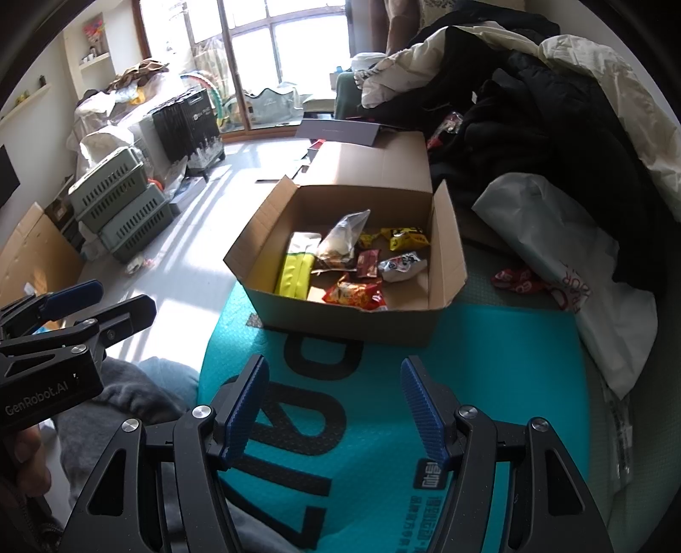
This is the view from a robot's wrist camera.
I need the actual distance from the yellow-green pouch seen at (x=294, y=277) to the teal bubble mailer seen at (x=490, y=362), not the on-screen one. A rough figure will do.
12 inches
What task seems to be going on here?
Packing or unpacking packaged items
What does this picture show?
An open cardboard box holding several packets sits in a cluttered, sunlit room, with dark gripper jaws in the foreground.
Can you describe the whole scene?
An open carton with colourful packets inside stands near a teal surface printed with large dark letters. Dark clothes and pale bags are piled on the right, while stacked grey-green crates and other clutter sit on the left. Sunlight comes through large windows at the back, and black and blue gripper jaws reach in from the bottom.
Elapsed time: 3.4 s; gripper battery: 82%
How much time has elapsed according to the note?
The elapsed time is 3.4 s.
